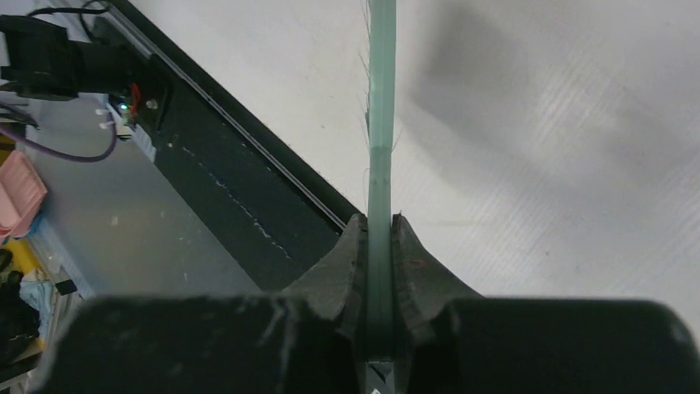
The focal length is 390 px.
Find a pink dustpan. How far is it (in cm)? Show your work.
Pixel: (20, 189)
Edges: (21, 152), (21, 235)
Apparent span = 235 - 152 = 83 px
True span ≈ 16.1 cm
Depth = focal length × true span / apparent span = 390 × 16.1 / 83 = 75.7 cm
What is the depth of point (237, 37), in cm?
41.5
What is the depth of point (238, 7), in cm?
40.9
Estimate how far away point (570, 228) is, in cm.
26.7
